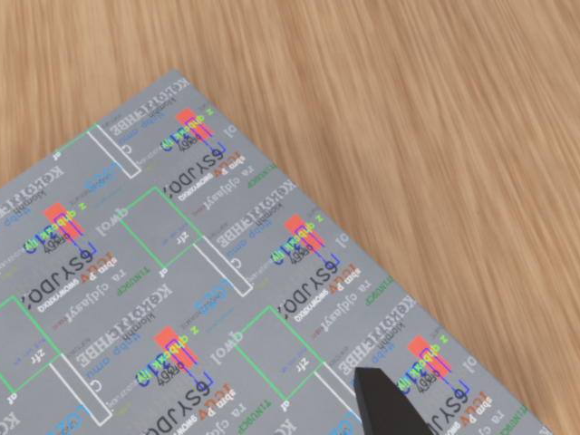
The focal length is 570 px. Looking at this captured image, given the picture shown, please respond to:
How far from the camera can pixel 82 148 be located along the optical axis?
8.19 inches

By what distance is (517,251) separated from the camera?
0.759 ft

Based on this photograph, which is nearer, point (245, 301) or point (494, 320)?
point (245, 301)

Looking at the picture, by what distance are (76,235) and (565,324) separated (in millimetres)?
185

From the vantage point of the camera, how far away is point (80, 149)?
208 mm

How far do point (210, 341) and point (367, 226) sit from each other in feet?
0.26

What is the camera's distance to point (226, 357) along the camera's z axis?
186 millimetres

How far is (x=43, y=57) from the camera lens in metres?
0.24

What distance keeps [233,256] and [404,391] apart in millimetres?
73

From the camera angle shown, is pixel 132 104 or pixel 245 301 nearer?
pixel 245 301

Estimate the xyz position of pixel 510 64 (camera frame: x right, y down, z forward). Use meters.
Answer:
(0.102, -0.071, 0.268)

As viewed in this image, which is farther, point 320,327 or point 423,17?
point 423,17

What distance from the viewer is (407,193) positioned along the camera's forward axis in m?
0.24

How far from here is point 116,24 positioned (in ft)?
0.82

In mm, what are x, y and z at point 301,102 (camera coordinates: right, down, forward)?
(5, -50, 246)

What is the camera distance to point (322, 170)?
23.5 cm

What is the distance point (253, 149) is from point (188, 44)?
0.07 m

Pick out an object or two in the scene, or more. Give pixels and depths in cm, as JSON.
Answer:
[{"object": "book", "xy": [175, 296], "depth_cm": 19.1}]
